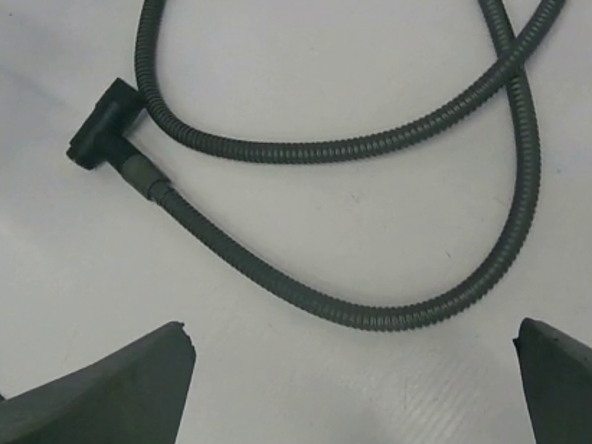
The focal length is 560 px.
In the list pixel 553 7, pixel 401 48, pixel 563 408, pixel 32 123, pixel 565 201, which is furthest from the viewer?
pixel 32 123

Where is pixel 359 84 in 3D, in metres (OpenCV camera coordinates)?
(0.042, -0.090, 0.374)

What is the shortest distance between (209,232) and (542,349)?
25.9 cm

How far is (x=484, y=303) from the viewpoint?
29.4 cm

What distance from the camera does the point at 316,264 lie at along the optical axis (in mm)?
336

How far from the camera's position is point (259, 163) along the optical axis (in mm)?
373

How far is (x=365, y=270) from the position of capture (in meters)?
0.324

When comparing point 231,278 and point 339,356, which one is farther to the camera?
point 231,278

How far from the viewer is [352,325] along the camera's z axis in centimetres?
30.7

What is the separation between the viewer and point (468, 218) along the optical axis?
31.5 cm

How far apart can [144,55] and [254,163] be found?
0.424ft

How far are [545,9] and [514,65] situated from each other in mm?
44

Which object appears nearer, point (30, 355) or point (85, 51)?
point (30, 355)

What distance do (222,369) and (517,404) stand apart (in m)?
0.167

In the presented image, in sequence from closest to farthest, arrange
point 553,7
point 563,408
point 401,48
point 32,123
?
point 563,408 < point 553,7 < point 401,48 < point 32,123

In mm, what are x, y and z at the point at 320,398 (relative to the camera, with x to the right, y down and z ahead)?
(14, 97, 305)

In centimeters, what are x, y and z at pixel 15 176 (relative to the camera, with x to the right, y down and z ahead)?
(-20.5, -3.2, 44.2)

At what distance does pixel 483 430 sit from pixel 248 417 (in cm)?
13.0

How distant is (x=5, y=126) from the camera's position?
0.466 metres

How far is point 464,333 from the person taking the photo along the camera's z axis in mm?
292

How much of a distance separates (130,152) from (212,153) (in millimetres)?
58

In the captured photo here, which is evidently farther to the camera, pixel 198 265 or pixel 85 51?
pixel 85 51

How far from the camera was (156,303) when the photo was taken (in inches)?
14.25
